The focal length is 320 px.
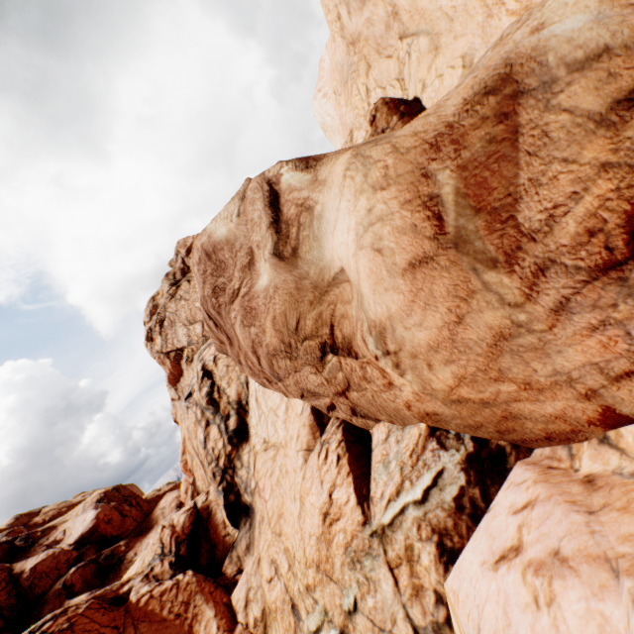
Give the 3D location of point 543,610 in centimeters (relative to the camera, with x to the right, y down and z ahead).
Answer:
(293, 380, 410)

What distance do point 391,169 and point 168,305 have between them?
34809 mm

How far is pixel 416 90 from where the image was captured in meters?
10.4

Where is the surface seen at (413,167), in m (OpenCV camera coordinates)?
(1.81, -2.79, 5.94)

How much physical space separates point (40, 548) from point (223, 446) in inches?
1957

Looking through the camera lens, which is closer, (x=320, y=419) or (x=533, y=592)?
(x=533, y=592)

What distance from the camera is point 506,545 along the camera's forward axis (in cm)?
536

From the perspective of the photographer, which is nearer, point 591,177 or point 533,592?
point 533,592

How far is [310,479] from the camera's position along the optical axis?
374 inches

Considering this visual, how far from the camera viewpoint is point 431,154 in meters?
5.90

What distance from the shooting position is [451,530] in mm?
6520

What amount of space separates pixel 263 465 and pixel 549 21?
14521 mm

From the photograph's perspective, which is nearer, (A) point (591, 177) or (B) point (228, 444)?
(A) point (591, 177)

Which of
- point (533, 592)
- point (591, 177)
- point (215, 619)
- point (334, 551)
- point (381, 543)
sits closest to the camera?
point (533, 592)

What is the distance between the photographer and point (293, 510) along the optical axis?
32.2 feet

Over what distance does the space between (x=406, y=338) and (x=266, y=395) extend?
8.81 m

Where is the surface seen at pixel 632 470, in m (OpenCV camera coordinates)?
(4.77, 2.31, 4.79)

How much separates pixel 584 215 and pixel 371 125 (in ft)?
25.4

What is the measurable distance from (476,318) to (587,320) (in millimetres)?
1481

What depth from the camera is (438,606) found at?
623cm

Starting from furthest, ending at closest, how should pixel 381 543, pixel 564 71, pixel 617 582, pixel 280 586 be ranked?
pixel 280 586, pixel 381 543, pixel 564 71, pixel 617 582

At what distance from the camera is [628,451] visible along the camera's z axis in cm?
509

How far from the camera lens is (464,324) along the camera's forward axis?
18.7 feet
